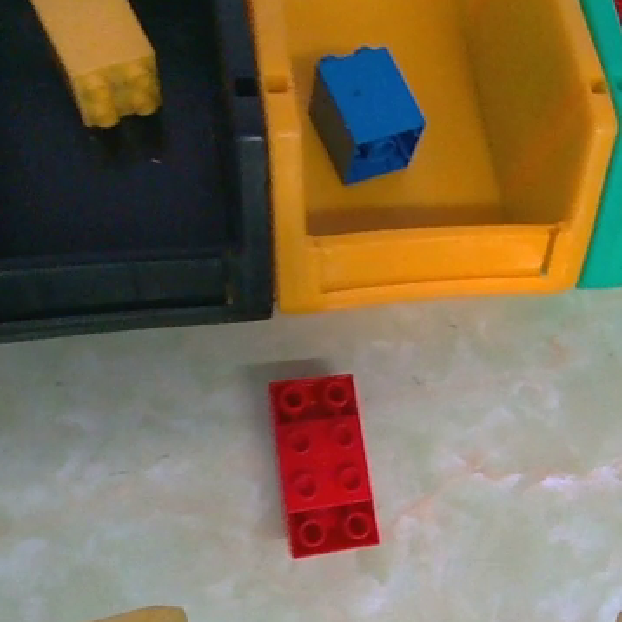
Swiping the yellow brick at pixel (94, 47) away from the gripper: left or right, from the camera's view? left
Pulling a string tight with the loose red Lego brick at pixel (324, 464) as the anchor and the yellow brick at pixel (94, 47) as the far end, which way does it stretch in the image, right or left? left
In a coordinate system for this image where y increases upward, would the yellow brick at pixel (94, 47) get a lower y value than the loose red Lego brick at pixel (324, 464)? no
